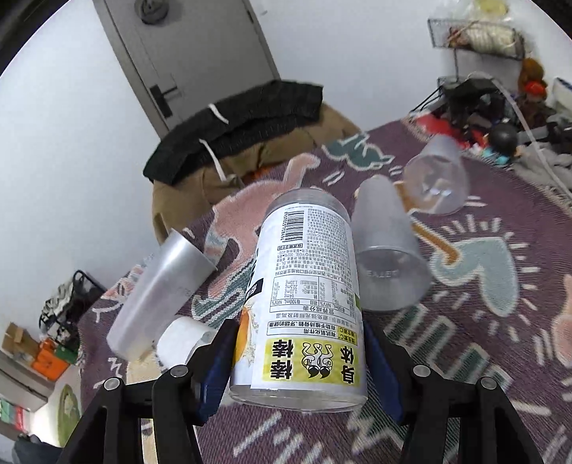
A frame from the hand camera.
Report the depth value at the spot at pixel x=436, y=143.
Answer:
roughly 28.0 cm
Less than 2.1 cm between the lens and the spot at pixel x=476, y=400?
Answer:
nope
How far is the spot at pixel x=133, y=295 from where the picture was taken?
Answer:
roughly 27.0 cm
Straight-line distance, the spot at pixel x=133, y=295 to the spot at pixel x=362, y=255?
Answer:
roughly 28.3 cm
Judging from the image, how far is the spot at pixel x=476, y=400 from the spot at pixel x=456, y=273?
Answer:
roughly 20.6 cm
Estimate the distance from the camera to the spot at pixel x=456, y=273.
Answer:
roughly 21.2 cm
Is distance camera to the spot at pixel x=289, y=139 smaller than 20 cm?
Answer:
nope
